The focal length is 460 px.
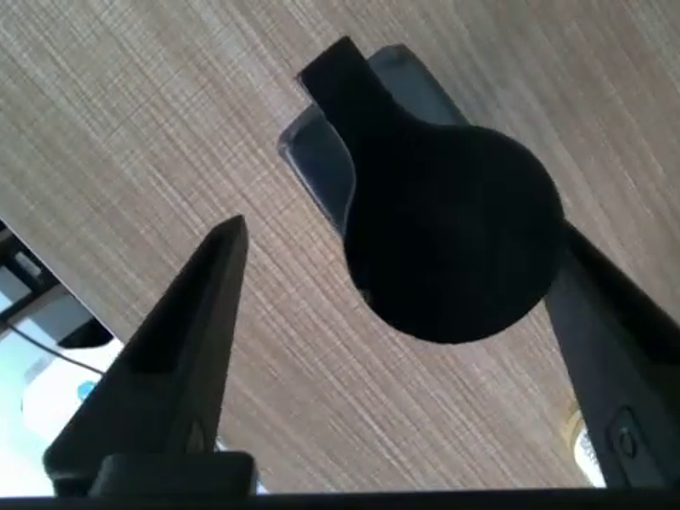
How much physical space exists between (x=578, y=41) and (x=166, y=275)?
0.662ft

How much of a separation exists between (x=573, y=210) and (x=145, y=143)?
0.614ft

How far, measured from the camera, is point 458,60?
189 millimetres

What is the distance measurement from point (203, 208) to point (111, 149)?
0.151 feet

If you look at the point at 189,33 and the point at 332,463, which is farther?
the point at 332,463

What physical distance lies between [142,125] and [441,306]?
17.4 centimetres

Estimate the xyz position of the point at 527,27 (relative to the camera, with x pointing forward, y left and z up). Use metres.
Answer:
(0.185, -0.076, 0.092)

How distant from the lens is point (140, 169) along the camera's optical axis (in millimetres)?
201

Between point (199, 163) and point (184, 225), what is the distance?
0.093 feet

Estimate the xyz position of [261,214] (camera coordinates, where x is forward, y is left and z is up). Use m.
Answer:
(0.204, 0.034, 0.018)

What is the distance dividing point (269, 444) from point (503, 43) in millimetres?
210

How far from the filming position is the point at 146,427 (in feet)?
0.23

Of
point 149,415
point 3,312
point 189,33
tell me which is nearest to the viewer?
point 149,415

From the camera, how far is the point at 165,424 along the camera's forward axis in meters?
0.07

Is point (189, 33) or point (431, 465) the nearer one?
point (189, 33)

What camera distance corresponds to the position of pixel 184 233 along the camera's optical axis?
0.21 metres

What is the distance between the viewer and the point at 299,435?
228 mm

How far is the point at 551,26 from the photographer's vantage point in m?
0.18

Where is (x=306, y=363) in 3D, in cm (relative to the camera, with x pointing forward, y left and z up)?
(21.9, 1.5, -5.1)

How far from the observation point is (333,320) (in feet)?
0.70

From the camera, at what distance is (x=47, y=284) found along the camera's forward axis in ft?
2.32

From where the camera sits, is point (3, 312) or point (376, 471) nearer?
point (376, 471)

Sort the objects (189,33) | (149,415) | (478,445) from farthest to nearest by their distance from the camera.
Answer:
(478,445) → (189,33) → (149,415)
